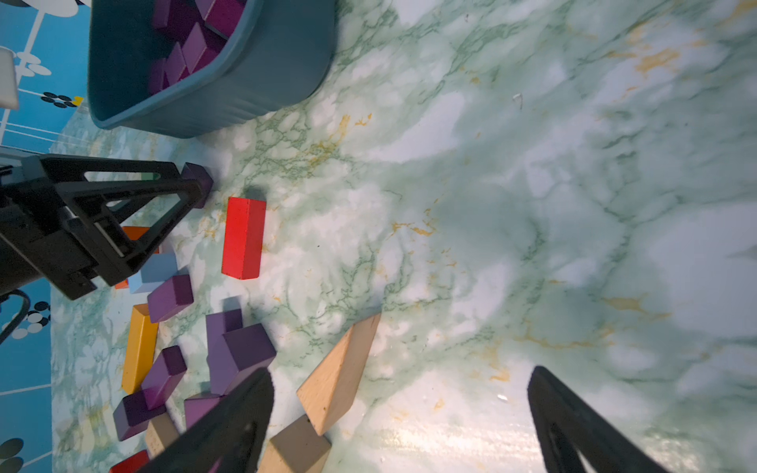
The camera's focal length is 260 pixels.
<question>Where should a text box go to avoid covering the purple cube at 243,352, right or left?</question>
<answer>Right.</answer>
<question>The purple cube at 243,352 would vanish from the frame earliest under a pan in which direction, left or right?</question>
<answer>Right.</answer>
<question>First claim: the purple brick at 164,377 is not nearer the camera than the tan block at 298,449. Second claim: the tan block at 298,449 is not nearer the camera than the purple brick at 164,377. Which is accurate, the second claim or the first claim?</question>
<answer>The first claim.</answer>
